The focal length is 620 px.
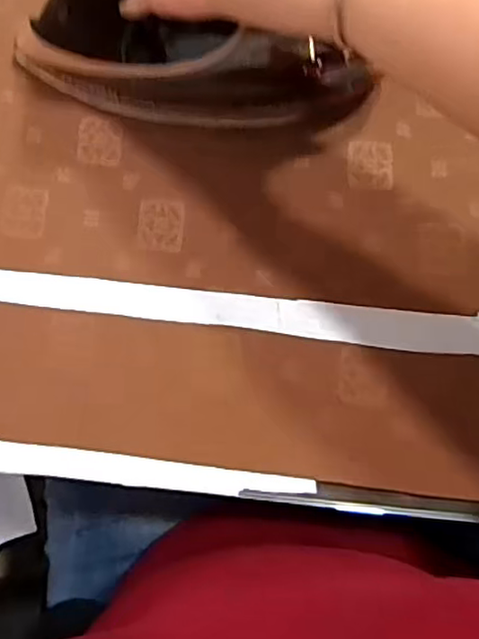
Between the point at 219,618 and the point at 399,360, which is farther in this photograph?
the point at 399,360

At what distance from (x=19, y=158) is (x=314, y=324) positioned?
0.728 ft

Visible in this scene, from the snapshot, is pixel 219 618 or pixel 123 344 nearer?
pixel 219 618

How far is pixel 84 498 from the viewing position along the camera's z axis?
1.787 ft

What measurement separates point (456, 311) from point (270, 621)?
213mm

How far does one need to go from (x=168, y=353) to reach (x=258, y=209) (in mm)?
108

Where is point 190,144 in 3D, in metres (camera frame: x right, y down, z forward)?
(-0.033, -0.118, 0.400)

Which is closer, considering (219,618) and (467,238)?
(219,618)

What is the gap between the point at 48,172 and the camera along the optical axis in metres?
0.40

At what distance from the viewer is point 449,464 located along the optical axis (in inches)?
15.98

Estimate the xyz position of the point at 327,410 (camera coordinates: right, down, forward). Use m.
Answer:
(0.052, 0.050, 0.399)

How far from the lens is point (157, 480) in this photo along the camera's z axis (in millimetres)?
394

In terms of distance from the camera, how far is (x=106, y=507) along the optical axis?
21.09 inches

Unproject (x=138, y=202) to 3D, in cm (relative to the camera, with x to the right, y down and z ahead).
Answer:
(-6.7, -7.9, 40.1)

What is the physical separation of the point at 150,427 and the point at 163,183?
153mm

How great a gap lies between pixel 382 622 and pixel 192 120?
0.29m

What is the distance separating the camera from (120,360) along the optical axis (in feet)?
1.32

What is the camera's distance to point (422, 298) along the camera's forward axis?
408 millimetres

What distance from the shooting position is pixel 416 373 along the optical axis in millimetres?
409

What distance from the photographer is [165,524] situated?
1.741ft
